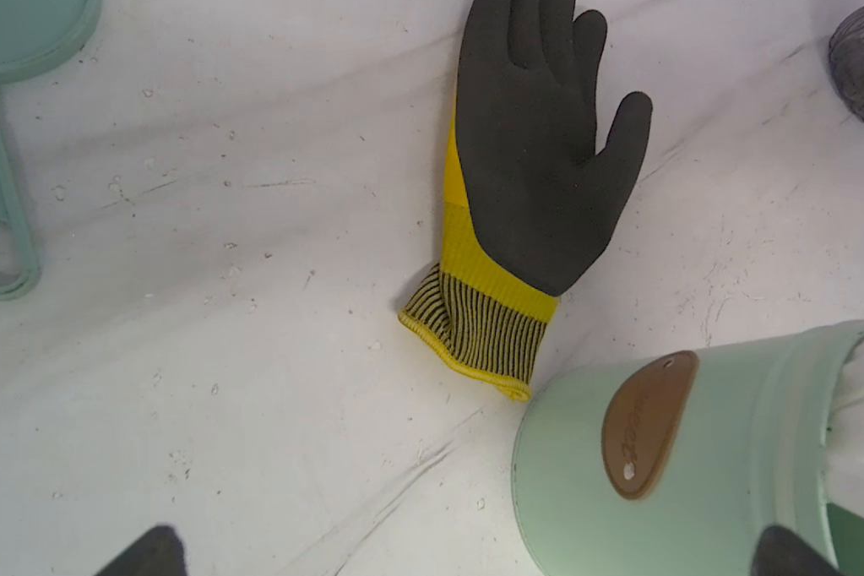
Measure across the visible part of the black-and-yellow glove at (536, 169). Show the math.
True span ≈ 22.1 cm
Edge pixels: (488, 382), (574, 2)
Span in the image = √((574 − 488)² + (382 − 2)²) = 390 px
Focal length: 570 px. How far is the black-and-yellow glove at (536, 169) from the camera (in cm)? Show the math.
Depth = focal length × true span / span in the image = 570 × 22.1 / 390 = 32.3 cm
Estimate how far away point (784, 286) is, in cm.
39.9
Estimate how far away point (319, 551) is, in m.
0.23
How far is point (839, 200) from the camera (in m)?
0.46
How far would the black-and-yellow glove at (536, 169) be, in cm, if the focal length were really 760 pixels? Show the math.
Depth = focal length × true span / span in the image = 760 × 22.1 / 390 = 43.1 cm
